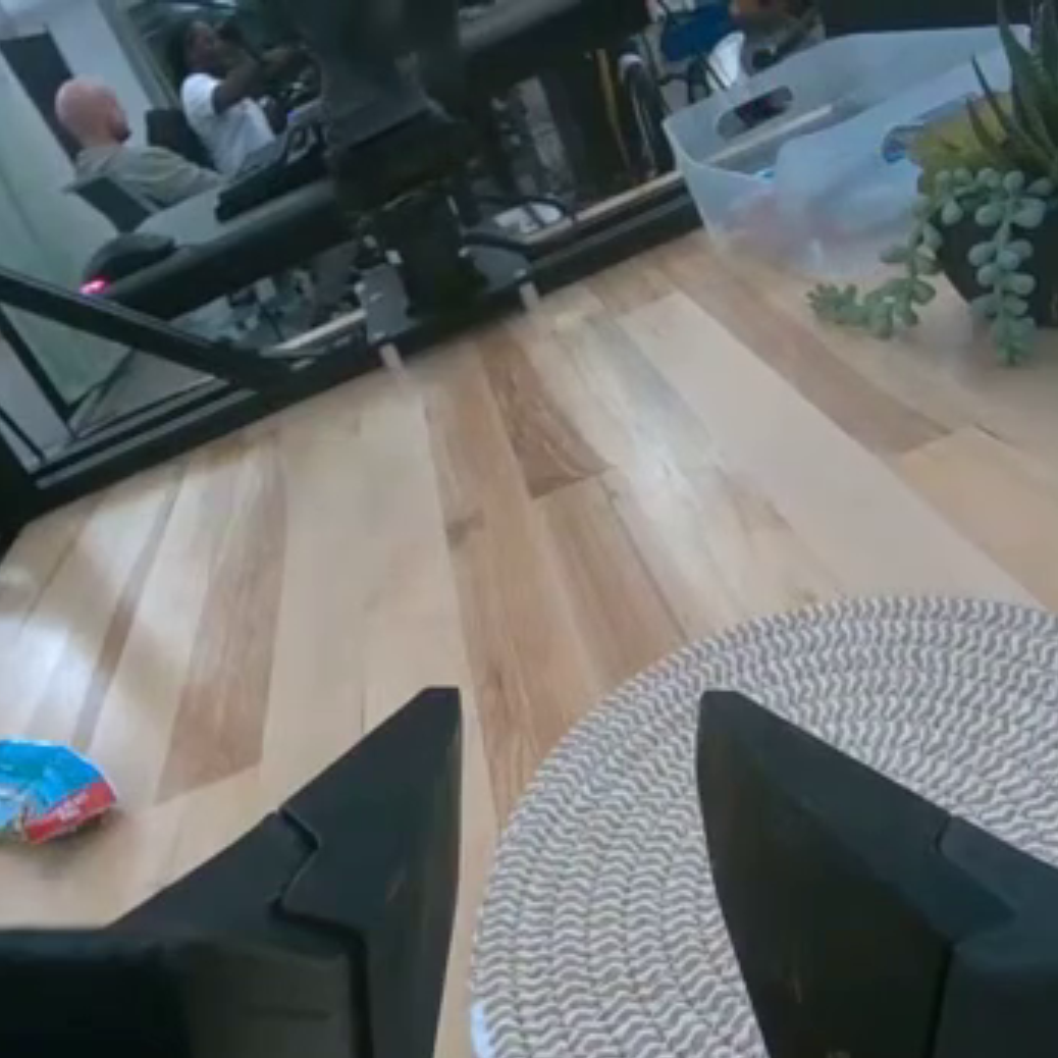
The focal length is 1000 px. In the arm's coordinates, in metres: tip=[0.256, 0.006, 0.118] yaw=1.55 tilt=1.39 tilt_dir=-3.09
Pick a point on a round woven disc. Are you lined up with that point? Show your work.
Round woven disc: pixel (1016, 713)
Spot straight below the gripper: below the picture
Error right in the picture ≈ 0.085 m
Error up in the picture ≈ 0.111 m
Picture right, in the arm's axes = (cos(yaw), sin(yaw)) = (cos(1.55), sin(1.55)) = (0.021, 1.000)
Picture up, in the arm's axes = (-sin(yaw), cos(yaw)) = (-1.000, 0.021)
Move = error right * picture right + error up * picture up = 0.085 * (0.021, 1.000) + 0.111 * (-1.000, 0.021) = (-0.109, 0.087) m
Target = tip + move = (0.256, 0.006) + (-0.109, 0.087) = (0.147, 0.093) m
Distance to move = sqrt((-0.109)^2 + 0.087^2) = 0.139 m
Lined up (within 0.02 m)? 0.139 >= 0.02, so no
